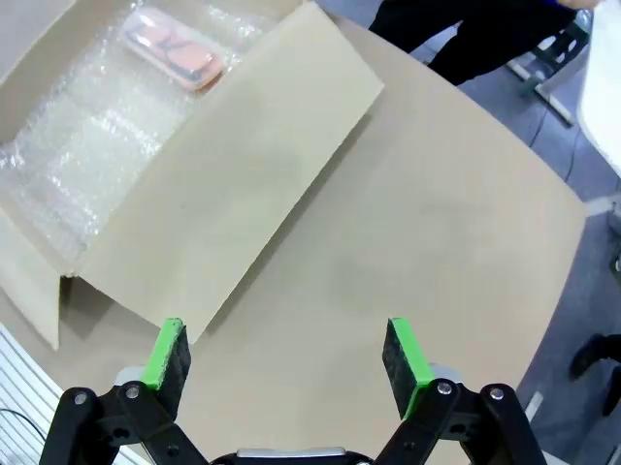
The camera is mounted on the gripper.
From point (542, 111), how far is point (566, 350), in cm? about 119.5 centimeters
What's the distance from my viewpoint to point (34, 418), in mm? about 304 millimeters
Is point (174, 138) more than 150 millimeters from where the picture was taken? yes
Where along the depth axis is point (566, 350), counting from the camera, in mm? about 1271 millimeters
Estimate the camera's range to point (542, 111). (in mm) about 1460 millimeters
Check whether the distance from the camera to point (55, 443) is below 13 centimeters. yes
